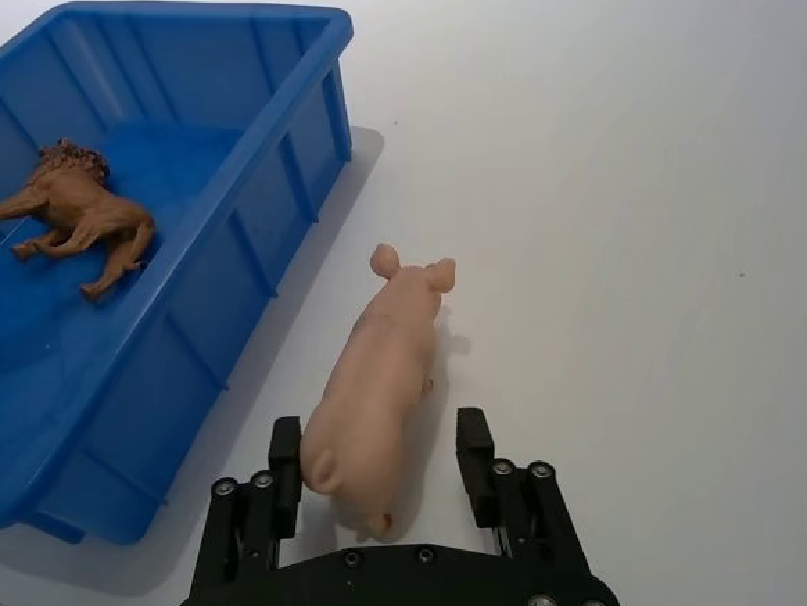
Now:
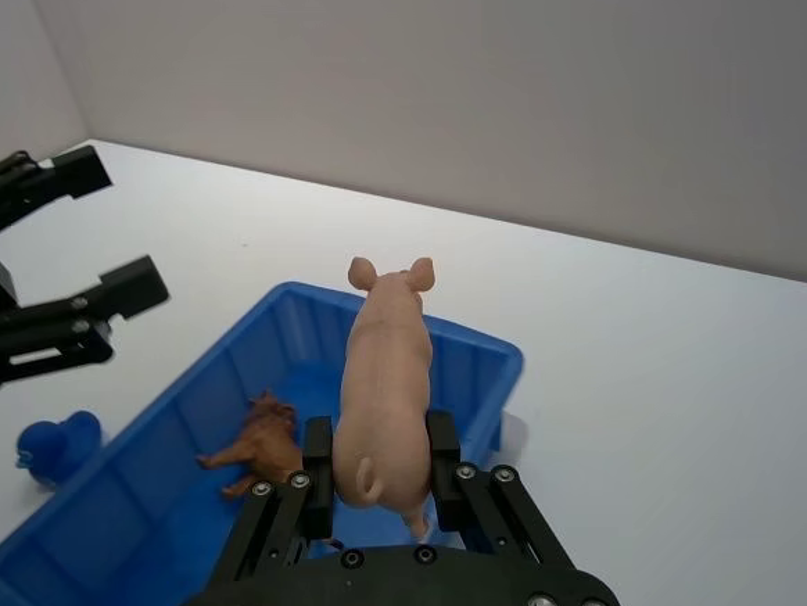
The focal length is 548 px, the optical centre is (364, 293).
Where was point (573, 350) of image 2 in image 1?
[434, 58]
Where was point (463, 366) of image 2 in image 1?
[289, 57]
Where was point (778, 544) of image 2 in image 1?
[648, 190]
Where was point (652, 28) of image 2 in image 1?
out of view
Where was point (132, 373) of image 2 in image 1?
out of view
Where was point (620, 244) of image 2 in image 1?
out of view
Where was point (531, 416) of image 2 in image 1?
[387, 126]
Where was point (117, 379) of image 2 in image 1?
out of view
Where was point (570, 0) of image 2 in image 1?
out of view
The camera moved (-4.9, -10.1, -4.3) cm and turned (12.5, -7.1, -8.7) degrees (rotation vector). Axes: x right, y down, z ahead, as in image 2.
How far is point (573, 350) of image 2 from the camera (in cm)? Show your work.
In image 1: (434, 58)
Lens distortion: small
Corrected for the turn = (434, 58) rotated by (-12.5, 7.1, 8.7) degrees = (523, 202)
Shift in y = 202 - 350 = -148 px
Pixels from centre = 202 - 293 = -91 px
Depth = (focal length * move down - pixels from centre * move ahead) / shift = (548 * (-10.1) - (-91) * (-4.3)) / (-148) = (-5534.8 - 391.3) / (-148) = -5926.1 / (-148) = 40.0 cm
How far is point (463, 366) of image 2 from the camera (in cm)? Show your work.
In image 1: (289, 57)
Lens distortion: small
Corrected for the turn = (289, 57) rotated by (-12.5, 7.1, 8.7) degrees = (385, 186)
Shift in y = 186 - 366 = -180 px
Pixels from centre = 186 - 293 = -107 px
Depth = (focal length * move down - pixels from centre * move ahead) / shift = (548 * (-10.1) - (-107) * (-4.3)) / (-180) = (-5534.8 - 460.1) / (-180) = -5994.9 / (-180) = 33.3 cm
